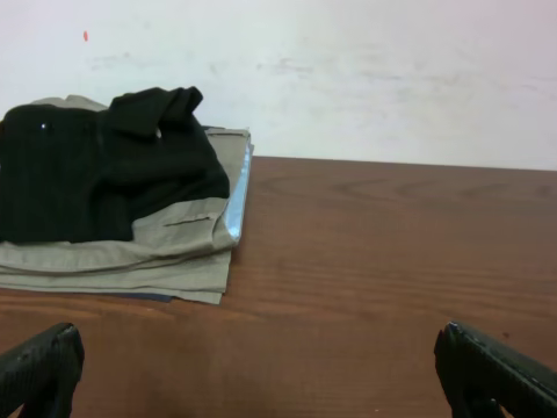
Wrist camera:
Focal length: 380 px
Operator: the depth at the white wall near <352, 70> in centimetres?
Robot: The z-distance from the camera to the white wall near <352, 70> is 54.6 cm.
Operator: What's the length of the vector from the white wall near <352, 70> to point <290, 259> in centimetres?
Robot: In the real scene, the white wall near <352, 70> and point <290, 259> are separated by 30.9 cm, point to point.
Operator: Looking at this photo, what's the depth of point <505, 167> in centimetres?
Robot: The distance between the lens and point <505, 167> is 66.1 cm.
Operator: Find the distance between point <351, 135> and the camera. Measure in centimetres.
Robot: Point <351, 135> has a depth from the camera of 59.9 cm.
Operator: How much further away from here is point <541, 278> than point <308, 289> in centimetres?
Robot: Point <541, 278> is more remote from the camera than point <308, 289> by 5.4 cm.
Operator: Estimate how far from the lens point <102, 370> is. Measure in centimetres.
Robot: The estimated depth of point <102, 370> from the camera is 26.1 cm.
Operator: Is point <290, 259> in front of point <151, 279>, as seen from the camera?
Robot: nope
